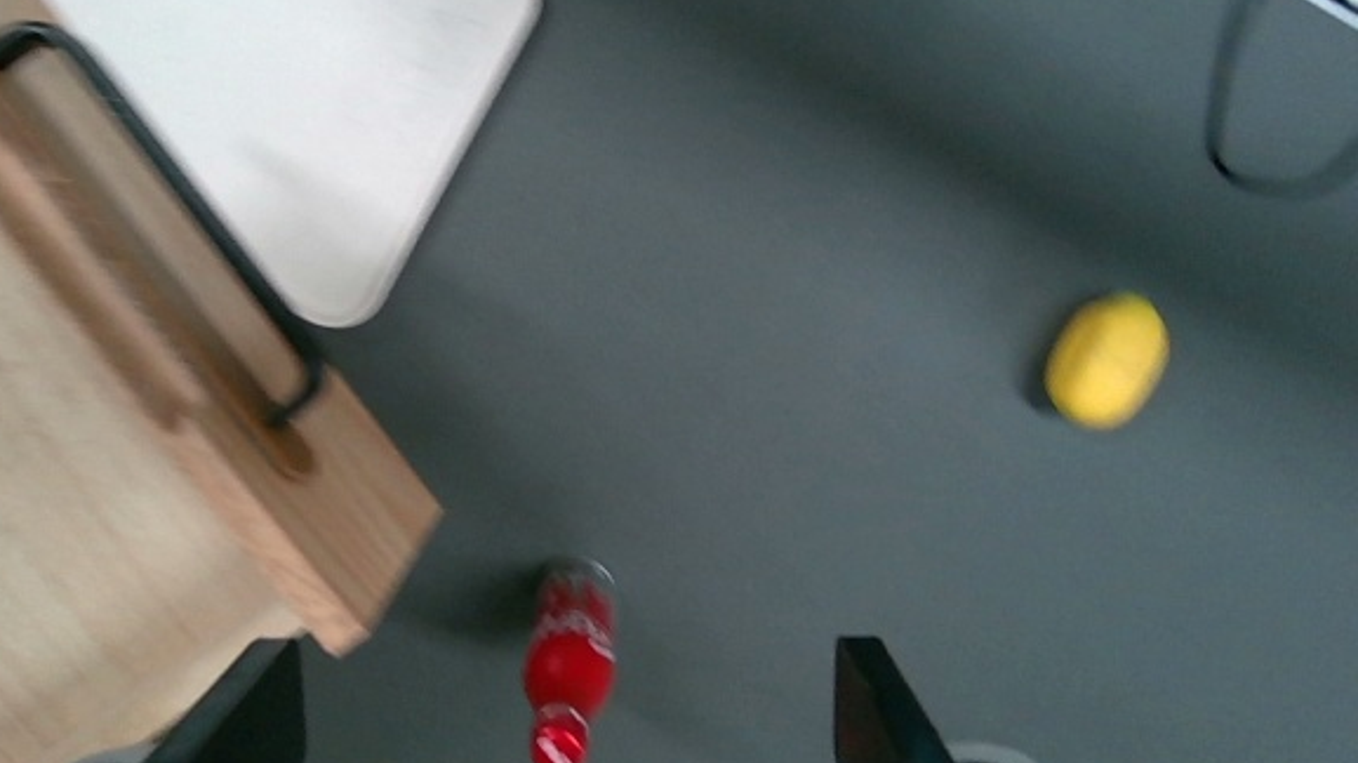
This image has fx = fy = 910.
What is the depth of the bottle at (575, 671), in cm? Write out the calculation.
Physical size ≈ 5.2 cm
Endpoints: (523, 671), (615, 671)
Size in pixels = 615 - 523 = 92 px
Depth = focal length · physical size / size in pixels = 910 · 5.2 / 92 = 51.4 cm
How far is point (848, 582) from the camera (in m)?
0.628
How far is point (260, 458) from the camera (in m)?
0.247
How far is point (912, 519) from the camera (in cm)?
62.0
